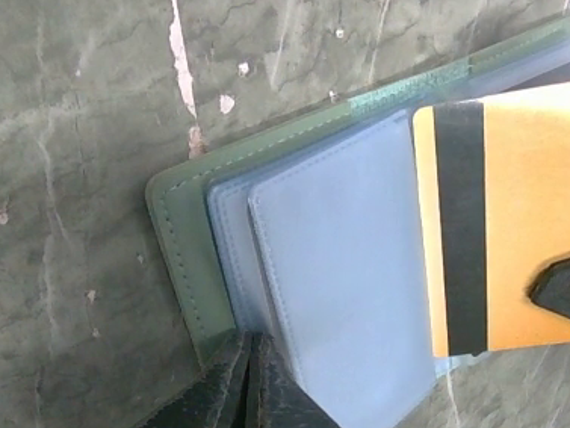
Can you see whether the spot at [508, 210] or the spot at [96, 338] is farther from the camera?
The spot at [508, 210].
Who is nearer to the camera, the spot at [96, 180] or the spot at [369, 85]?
The spot at [96, 180].
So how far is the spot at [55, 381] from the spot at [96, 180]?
1.8 inches.
